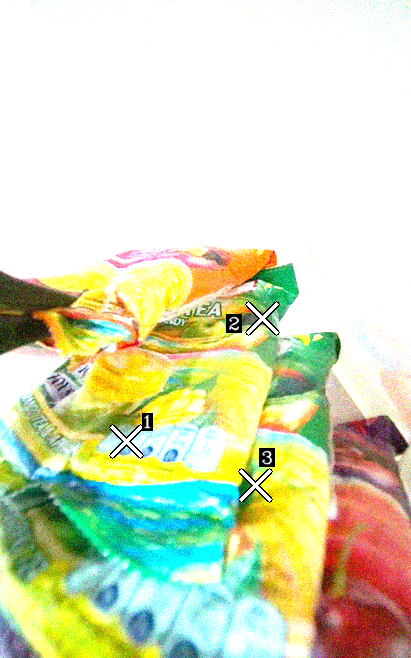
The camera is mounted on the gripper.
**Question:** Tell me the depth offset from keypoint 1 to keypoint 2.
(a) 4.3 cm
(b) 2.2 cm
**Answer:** a

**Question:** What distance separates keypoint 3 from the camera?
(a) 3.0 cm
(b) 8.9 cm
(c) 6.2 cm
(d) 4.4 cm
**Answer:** c

